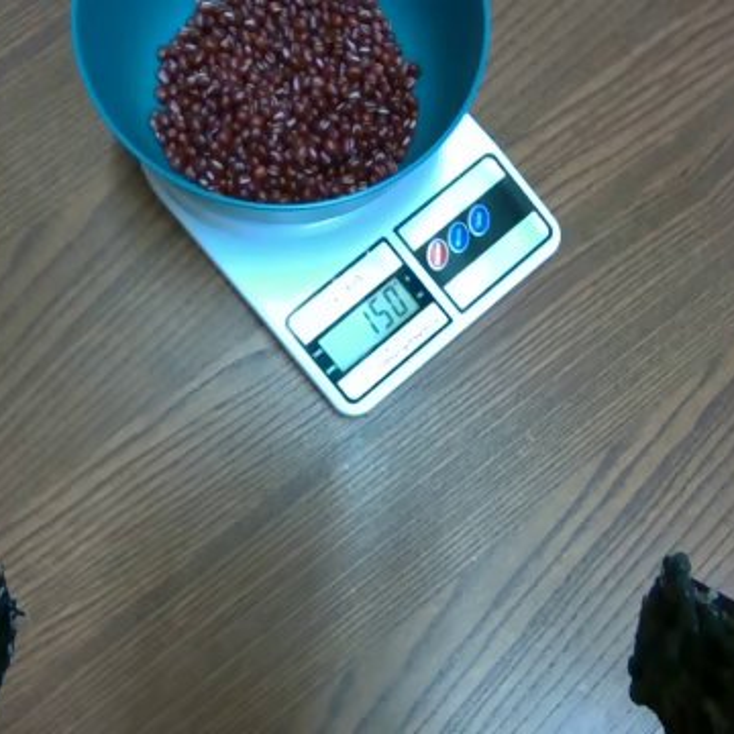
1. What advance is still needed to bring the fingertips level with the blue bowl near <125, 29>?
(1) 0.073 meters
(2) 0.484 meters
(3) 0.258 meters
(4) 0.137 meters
(3) 0.258 meters
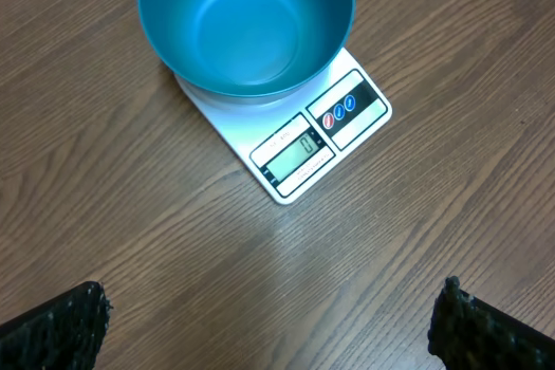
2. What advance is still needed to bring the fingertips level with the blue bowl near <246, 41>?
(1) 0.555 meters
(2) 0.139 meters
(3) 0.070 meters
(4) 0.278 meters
(4) 0.278 meters
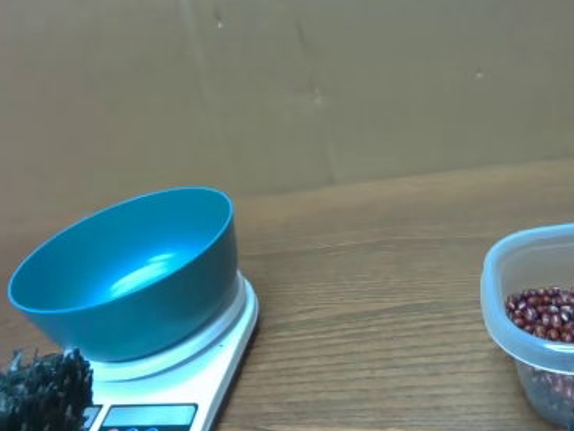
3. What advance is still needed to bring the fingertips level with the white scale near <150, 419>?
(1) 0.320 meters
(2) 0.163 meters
(2) 0.163 meters
